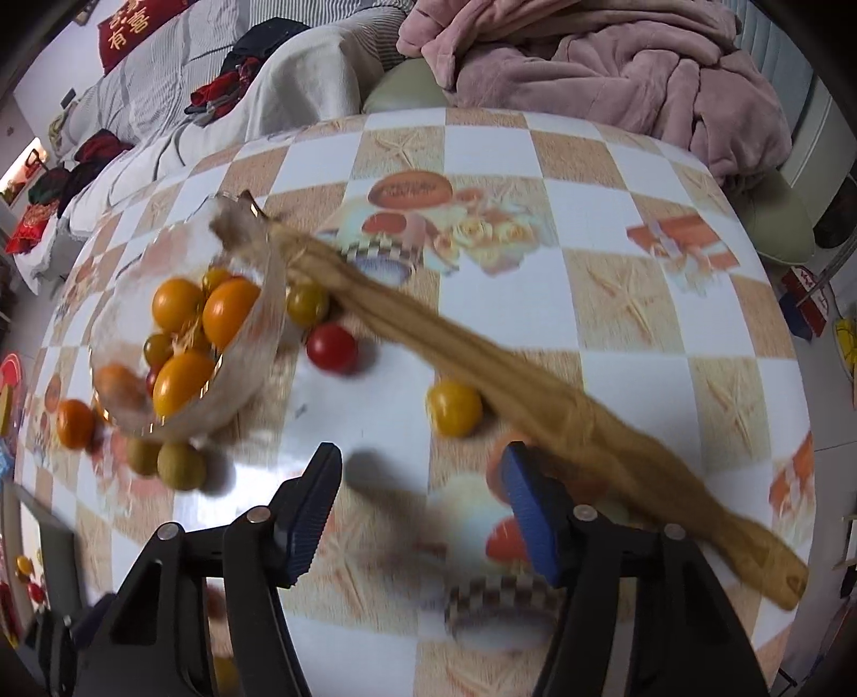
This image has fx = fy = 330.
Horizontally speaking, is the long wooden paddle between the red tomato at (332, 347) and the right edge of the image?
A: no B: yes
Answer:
B
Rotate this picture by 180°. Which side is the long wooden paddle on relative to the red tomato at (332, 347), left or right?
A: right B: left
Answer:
B
